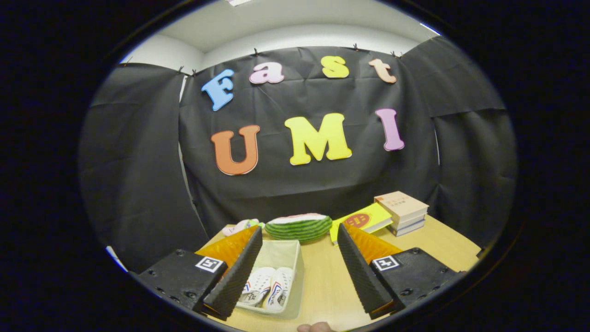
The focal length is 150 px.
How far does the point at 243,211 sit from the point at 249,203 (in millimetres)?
78

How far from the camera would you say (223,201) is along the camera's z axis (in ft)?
2.620

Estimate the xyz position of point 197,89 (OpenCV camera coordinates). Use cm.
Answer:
(-77.6, -69.2, 76.6)

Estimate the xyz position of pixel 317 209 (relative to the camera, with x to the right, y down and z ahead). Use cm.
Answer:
(10.5, 27.1, 81.0)

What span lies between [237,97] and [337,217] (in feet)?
3.454

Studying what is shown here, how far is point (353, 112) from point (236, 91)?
2.504 ft

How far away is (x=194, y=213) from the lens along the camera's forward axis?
2.612 feet

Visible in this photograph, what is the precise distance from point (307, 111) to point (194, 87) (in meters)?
0.950

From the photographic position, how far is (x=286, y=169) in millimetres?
803

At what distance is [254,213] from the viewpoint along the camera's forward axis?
2.641 ft

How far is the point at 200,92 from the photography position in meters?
0.770

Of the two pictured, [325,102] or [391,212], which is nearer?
[391,212]

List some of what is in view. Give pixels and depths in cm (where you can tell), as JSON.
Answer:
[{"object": "pale open storage box", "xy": [295, 257]}, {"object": "watermelon-slice cushion", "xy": [299, 226], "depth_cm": 52.1}, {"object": "person", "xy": [315, 328]}, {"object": "yellow book", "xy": [361, 217], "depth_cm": 59.3}]

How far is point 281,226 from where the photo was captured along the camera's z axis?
1.713 feet

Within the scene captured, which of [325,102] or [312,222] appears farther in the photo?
[325,102]

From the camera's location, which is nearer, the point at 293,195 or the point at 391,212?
the point at 391,212

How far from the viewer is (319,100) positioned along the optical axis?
2.602ft

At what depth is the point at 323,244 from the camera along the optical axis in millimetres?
543
